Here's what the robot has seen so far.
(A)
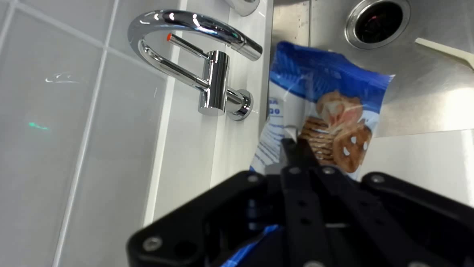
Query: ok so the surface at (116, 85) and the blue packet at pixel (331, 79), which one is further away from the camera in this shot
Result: surface at (116, 85)
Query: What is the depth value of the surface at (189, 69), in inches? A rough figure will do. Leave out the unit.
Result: 18
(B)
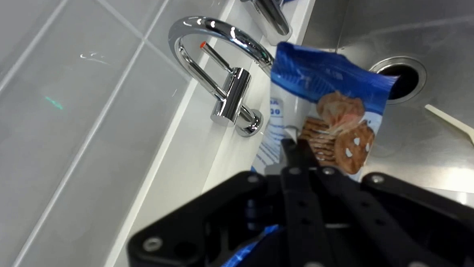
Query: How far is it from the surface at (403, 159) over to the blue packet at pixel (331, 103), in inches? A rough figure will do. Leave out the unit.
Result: 17
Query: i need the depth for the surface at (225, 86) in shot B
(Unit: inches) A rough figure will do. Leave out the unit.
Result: 19
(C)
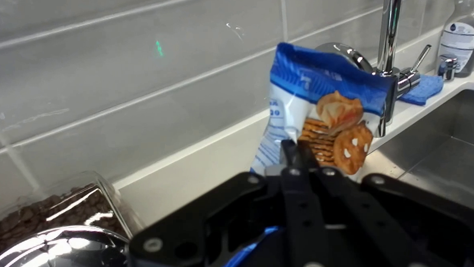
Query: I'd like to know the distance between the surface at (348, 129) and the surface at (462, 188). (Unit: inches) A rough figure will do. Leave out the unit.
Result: 27
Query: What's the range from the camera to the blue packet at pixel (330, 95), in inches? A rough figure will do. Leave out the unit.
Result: 6
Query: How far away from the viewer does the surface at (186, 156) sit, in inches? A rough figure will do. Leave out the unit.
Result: 18
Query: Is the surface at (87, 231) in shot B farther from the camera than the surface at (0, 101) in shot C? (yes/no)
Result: yes
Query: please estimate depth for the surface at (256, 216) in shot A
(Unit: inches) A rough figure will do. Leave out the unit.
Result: 5
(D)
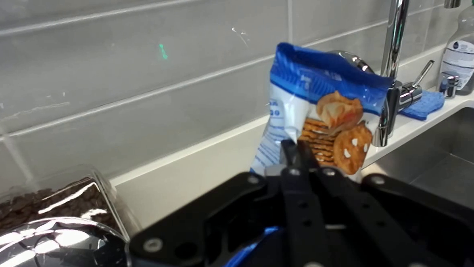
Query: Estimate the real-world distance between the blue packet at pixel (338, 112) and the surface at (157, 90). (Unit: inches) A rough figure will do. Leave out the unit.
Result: 12
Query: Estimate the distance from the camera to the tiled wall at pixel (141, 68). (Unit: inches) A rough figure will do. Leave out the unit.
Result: 15
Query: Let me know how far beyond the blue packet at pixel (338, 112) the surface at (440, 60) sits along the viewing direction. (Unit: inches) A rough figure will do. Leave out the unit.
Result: 23
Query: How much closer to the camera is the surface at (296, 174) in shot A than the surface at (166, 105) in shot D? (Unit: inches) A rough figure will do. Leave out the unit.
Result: 12
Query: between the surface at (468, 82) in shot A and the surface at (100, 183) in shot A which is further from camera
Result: surface at (468, 82) in shot A
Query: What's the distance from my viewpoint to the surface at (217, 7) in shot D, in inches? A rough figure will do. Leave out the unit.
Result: 16
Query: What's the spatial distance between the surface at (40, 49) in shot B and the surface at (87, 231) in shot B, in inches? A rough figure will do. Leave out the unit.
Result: 9
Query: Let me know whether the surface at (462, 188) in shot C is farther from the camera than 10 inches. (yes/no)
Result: yes
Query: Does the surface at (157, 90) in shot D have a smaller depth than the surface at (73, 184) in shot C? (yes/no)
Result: no
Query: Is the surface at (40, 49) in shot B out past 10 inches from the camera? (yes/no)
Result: yes
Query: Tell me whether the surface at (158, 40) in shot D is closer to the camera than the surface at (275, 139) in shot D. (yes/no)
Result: no
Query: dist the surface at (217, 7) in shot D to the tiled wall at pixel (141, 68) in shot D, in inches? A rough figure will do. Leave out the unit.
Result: 5
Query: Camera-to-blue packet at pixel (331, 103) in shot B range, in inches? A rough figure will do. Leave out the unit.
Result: 6
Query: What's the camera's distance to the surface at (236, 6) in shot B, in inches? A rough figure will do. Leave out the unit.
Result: 22
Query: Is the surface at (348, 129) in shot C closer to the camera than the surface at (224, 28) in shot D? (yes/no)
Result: yes
